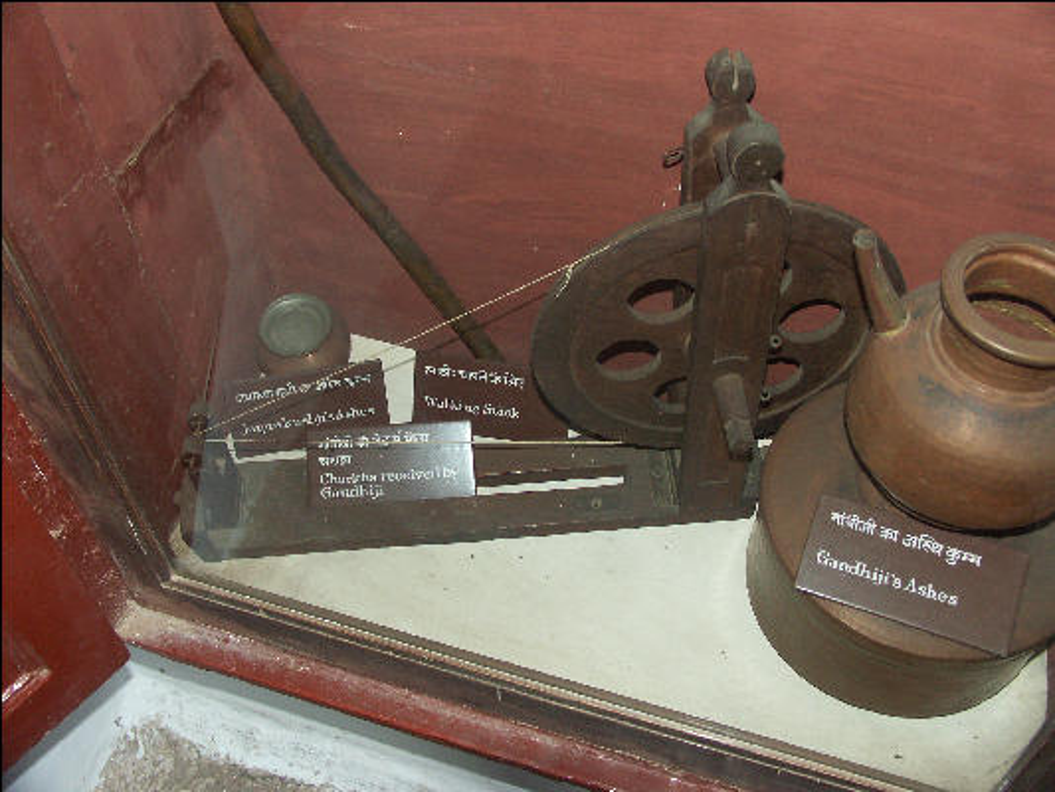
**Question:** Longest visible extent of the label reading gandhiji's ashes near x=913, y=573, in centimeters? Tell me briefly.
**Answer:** around 14.5 cm

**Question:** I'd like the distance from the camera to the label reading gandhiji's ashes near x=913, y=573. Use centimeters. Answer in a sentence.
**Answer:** I'd say 111.8 cm.

